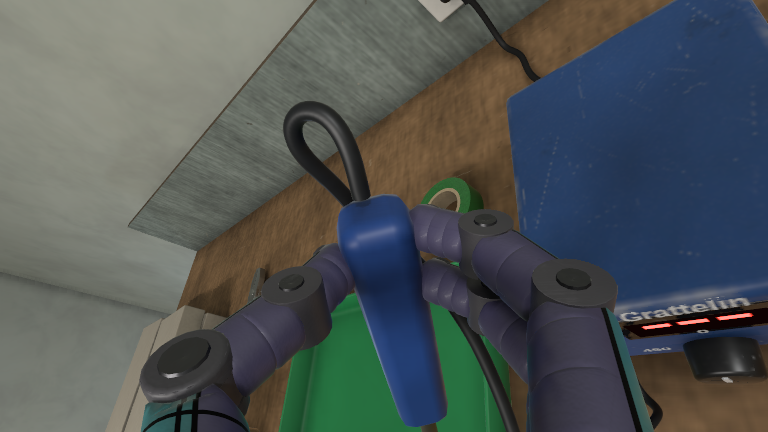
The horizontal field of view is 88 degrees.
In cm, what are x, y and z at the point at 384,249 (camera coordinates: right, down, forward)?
(0.0, 0.7, 8.1)

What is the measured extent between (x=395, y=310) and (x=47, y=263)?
1711 millimetres

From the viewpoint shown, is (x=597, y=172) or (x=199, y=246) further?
(x=199, y=246)

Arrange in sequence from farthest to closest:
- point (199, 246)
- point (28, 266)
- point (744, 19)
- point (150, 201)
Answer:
point (28, 266)
point (199, 246)
point (150, 201)
point (744, 19)

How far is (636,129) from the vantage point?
6.96 inches

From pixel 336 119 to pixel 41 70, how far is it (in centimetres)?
76.1

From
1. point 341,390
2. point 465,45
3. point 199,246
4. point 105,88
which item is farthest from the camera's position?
point 199,246

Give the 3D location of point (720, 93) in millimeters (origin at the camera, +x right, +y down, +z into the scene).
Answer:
(133, -48, 157)

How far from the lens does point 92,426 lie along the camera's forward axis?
4.951ft

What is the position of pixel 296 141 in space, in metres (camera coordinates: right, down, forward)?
(-0.018, -0.016, 0.083)

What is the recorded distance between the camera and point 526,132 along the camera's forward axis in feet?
0.74

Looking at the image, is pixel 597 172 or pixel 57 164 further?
pixel 57 164

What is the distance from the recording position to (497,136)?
367 mm

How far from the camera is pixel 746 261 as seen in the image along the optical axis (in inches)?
5.13

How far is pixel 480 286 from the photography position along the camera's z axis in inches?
3.31

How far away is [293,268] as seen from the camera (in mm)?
83

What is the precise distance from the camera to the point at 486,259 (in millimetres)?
71

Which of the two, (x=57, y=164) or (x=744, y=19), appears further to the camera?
(x=57, y=164)

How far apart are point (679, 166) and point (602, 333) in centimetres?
14.5

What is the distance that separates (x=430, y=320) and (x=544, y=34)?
0.36 meters

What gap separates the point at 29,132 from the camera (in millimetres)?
737

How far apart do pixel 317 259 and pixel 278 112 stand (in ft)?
1.68

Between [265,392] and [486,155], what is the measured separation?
38.3 centimetres
